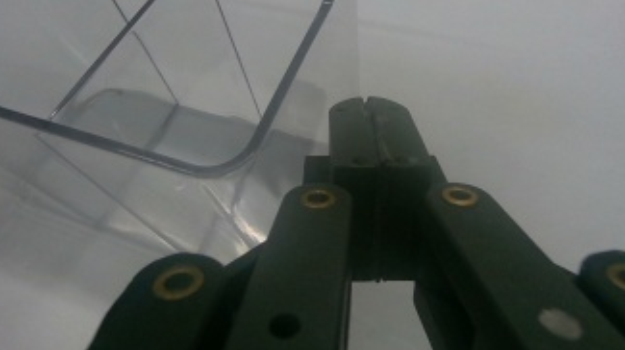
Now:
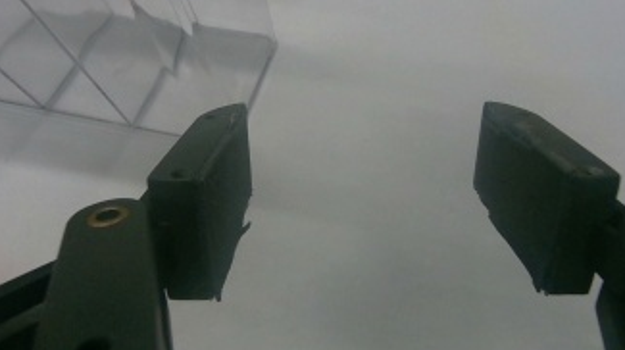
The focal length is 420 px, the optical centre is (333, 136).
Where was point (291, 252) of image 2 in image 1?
out of view
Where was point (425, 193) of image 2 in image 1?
out of view
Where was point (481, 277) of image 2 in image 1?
out of view
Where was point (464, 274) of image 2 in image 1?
out of view
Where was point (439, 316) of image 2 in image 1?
out of view
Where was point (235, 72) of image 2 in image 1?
hidden
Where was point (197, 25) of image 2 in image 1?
hidden
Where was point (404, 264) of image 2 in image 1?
out of view
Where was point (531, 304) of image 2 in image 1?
out of view
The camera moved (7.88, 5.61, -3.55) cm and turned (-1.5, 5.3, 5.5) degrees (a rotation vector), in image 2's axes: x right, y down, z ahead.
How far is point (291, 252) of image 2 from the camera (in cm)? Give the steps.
Same point in image 1: out of view, so can't triangulate
Depth ≈ 13.9 cm
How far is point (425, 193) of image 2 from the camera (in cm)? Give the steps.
Same point in image 1: out of view, so can't triangulate
Depth ≈ 14.8 cm
